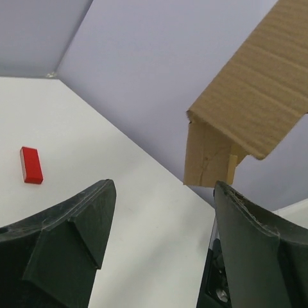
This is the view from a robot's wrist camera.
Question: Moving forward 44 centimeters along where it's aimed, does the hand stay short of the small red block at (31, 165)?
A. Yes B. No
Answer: B

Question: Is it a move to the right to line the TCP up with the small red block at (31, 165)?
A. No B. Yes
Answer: A

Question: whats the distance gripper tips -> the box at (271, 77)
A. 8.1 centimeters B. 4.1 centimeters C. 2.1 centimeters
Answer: A

